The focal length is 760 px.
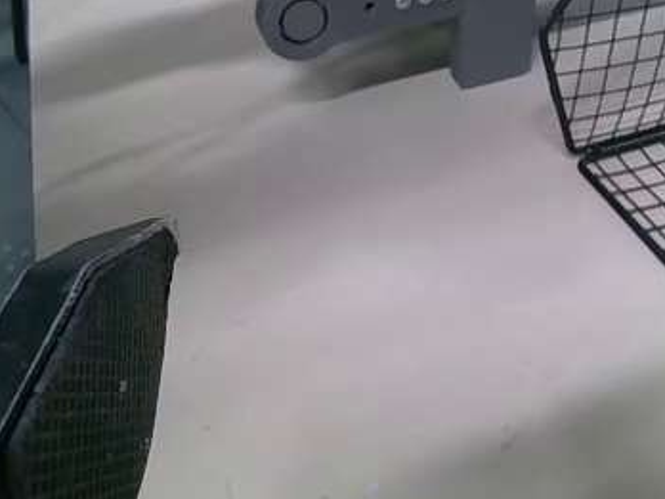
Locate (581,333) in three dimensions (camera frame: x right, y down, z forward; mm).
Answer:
(88, 29, 264)

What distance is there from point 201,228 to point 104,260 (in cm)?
24.9

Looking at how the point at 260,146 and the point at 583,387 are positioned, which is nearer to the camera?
the point at 583,387

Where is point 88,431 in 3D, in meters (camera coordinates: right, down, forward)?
(-0.023, 0.017, 0.072)

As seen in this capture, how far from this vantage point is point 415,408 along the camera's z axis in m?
0.248

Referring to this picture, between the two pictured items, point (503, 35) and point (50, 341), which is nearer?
point (50, 341)

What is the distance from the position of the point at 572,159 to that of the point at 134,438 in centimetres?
29.1

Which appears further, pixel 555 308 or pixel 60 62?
pixel 60 62

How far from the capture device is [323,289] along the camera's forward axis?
29.1 cm

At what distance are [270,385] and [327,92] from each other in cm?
18.9

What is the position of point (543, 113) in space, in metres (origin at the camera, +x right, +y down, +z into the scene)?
(0.104, -0.067, 0.365)

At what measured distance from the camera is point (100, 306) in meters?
0.076

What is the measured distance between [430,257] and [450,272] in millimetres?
12

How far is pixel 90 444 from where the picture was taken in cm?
7.2

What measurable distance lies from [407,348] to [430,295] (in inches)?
1.07

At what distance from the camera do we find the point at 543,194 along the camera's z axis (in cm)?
32.2

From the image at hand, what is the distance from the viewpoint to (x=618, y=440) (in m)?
0.231

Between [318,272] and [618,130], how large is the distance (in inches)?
6.34

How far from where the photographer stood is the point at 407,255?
0.302m

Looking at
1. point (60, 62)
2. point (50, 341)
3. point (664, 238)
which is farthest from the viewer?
point (60, 62)

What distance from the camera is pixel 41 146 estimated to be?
386 mm

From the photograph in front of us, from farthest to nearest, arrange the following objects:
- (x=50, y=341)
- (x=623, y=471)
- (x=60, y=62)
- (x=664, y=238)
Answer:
(x=60, y=62) > (x=664, y=238) > (x=623, y=471) > (x=50, y=341)

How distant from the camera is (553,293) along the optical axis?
27.9cm
